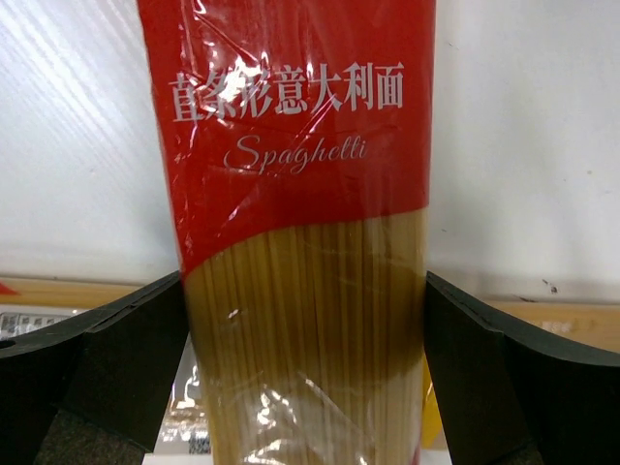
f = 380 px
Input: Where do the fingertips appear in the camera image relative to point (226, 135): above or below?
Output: The fingertips appear below point (226, 135) in the camera image.
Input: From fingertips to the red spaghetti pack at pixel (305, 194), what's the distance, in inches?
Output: It measures 2.1 in.
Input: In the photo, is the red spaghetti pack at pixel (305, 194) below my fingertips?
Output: No.
